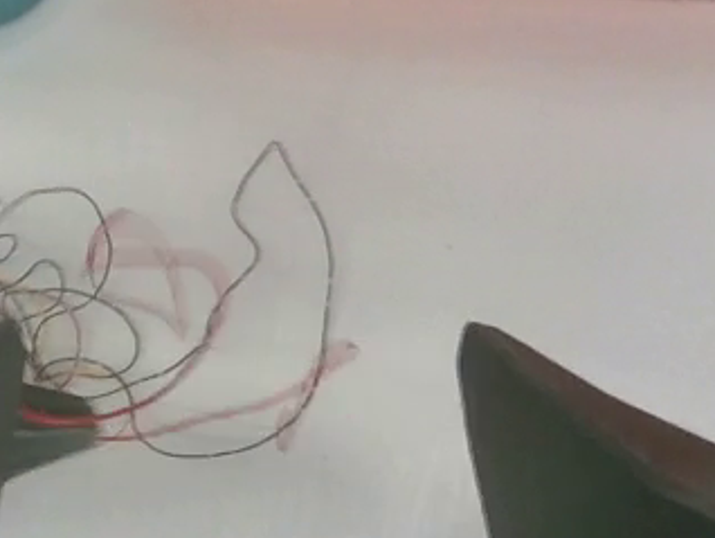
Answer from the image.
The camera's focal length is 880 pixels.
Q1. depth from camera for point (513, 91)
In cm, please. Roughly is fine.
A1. 52 cm.

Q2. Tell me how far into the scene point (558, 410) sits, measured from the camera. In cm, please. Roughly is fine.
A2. 11 cm.

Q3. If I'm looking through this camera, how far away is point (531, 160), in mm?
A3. 502 mm.

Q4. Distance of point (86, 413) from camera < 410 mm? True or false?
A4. True.

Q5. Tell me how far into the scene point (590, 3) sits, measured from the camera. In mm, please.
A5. 522 mm.

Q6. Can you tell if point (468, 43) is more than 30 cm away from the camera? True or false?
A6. True.

